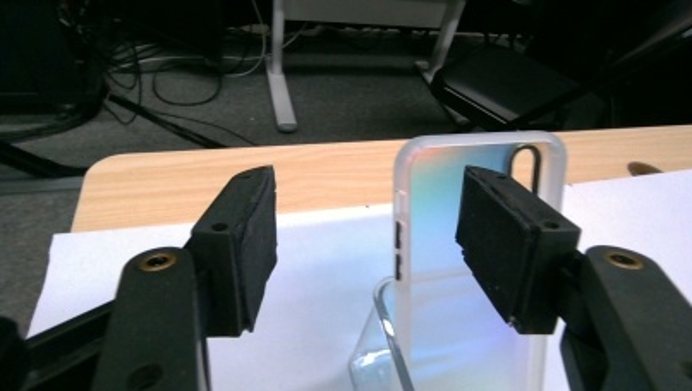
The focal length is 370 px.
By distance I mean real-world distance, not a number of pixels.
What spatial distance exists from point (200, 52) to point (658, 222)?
4.875ft

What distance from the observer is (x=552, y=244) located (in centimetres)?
7.8

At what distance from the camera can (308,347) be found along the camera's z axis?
201 mm

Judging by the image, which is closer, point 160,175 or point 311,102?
point 160,175

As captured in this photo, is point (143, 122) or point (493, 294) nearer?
point (493, 294)

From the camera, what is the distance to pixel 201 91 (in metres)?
1.444

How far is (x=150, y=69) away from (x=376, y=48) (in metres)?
1.083

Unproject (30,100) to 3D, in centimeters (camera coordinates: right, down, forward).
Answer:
(-93.5, -28.2, 109.0)

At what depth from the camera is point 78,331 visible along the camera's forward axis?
2.55 inches

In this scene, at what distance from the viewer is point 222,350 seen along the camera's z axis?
193 mm

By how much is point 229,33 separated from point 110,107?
660mm

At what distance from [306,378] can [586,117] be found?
98.2 centimetres

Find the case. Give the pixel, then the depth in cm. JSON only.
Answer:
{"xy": [431, 222], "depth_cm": 14.7}

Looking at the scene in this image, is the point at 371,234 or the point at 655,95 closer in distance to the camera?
the point at 371,234

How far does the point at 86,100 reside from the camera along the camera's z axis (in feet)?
3.825

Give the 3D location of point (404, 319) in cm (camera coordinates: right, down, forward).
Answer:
(2.3, 4.9, 14.7)

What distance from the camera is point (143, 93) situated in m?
1.381

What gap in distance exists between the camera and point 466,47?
2.055 meters
